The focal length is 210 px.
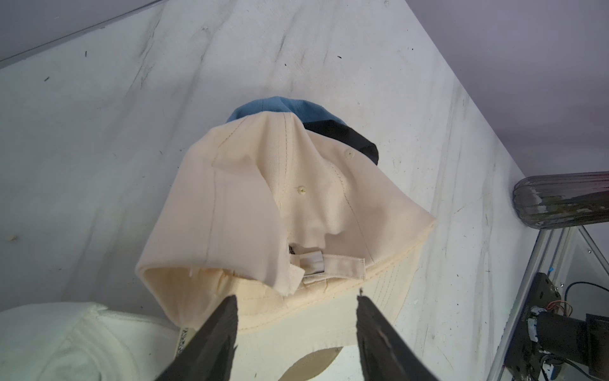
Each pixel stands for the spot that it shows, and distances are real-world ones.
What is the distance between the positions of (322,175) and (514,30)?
525mm

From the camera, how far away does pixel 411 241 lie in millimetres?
169

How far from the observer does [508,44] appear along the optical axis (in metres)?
0.42

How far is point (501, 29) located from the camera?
0.42 meters

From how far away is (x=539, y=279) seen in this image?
1.403 ft

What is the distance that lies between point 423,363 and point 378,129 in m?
0.34

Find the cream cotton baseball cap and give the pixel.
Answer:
(251, 184)

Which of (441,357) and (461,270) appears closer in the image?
(441,357)

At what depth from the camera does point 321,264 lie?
0.613ft

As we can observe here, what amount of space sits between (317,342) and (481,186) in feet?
1.41

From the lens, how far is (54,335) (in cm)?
13.1

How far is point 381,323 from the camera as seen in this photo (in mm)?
77

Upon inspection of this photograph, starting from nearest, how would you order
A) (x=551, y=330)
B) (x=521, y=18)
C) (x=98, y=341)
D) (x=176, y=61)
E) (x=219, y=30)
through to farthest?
(x=98, y=341) < (x=176, y=61) < (x=219, y=30) < (x=551, y=330) < (x=521, y=18)

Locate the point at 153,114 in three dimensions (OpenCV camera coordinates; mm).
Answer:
(-168, -79, 246)

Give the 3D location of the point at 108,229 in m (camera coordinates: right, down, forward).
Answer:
(-0.193, 0.039, 0.216)

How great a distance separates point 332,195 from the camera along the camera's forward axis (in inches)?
7.59

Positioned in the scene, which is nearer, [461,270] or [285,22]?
[285,22]

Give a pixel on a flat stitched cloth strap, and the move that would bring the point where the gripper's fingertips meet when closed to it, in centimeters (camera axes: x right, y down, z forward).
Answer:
(348, 267), offset (4.1, 1.3, 8.7)

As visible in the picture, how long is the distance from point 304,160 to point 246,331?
0.13 metres

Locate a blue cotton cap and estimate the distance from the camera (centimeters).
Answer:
[283, 105], 25.6 centimeters
